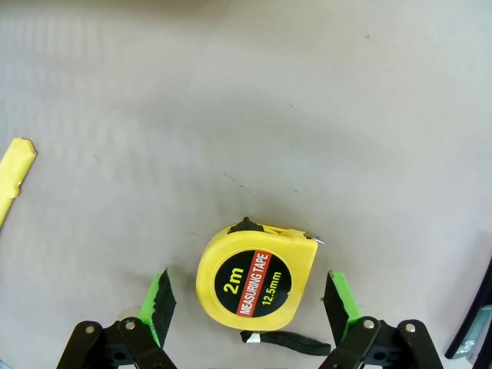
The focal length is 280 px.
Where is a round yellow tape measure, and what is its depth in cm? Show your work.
Location: (255, 265)
Opposite edges: (201, 259), (303, 290)
Size in the image = √((303 − 201)² + (290 − 259)²) = 107 px
Physical size ≈ 5.5 cm
Depth = focal length × physical size ÷ size in the image = 280 × 5.5 ÷ 107 = 14.4 cm
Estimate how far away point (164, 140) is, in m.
0.144
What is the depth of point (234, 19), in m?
0.133
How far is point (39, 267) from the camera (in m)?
0.154
